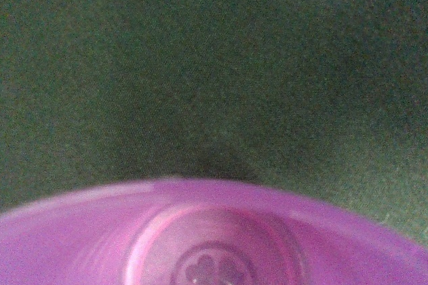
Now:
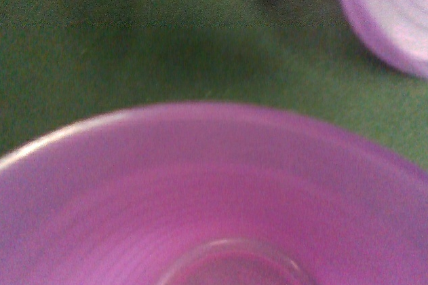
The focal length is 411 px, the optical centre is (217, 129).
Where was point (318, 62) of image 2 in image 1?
out of view
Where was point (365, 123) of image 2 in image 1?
out of view
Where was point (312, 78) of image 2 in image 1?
out of view
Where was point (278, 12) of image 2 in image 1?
out of view
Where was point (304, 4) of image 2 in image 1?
out of view
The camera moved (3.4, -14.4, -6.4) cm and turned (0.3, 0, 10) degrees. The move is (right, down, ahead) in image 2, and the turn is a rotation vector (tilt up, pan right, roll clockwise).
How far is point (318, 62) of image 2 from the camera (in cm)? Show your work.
In image 1: out of view, so can't triangulate
Estimated depth: about 17.8 cm
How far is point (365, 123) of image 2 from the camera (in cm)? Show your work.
In image 1: out of view, so can't triangulate
Estimated depth: about 17.8 cm
